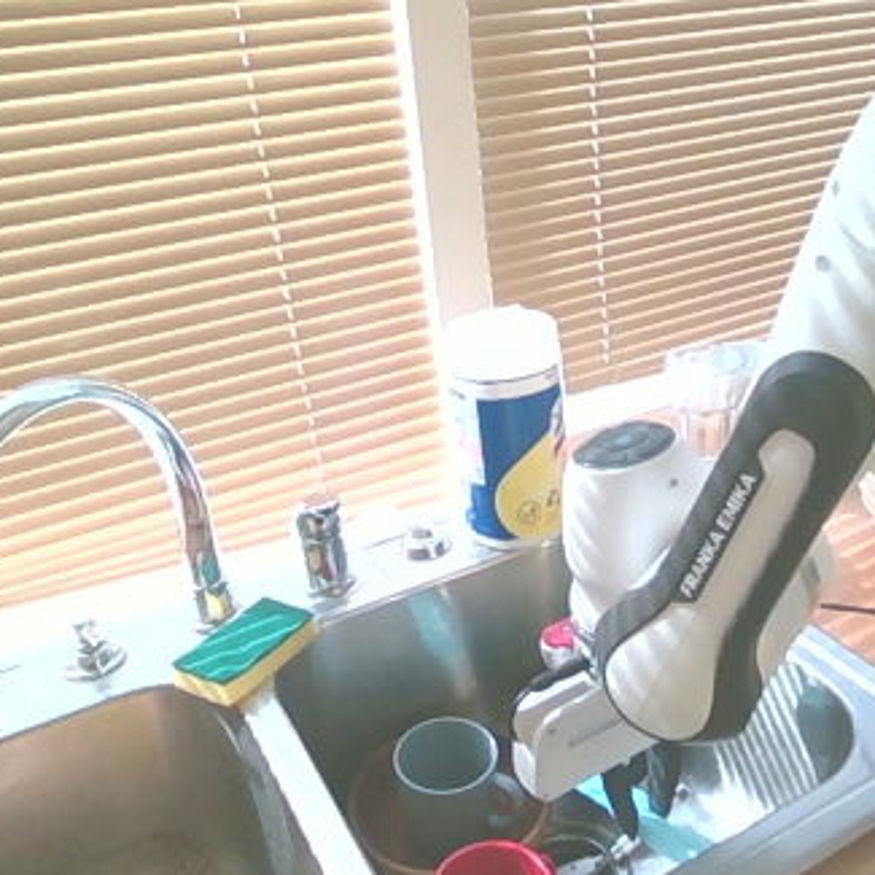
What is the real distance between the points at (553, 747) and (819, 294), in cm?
38.6
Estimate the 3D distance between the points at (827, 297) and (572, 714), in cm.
36.6
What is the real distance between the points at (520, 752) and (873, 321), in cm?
41.1
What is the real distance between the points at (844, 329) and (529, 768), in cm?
40.1
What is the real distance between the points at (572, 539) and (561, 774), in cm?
17.6
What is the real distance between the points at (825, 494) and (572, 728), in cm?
31.5
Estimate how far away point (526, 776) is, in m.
0.738
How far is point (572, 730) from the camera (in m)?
0.737
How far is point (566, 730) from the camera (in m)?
0.731
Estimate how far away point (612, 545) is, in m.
0.677
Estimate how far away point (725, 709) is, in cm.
57.3
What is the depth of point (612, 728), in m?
0.755
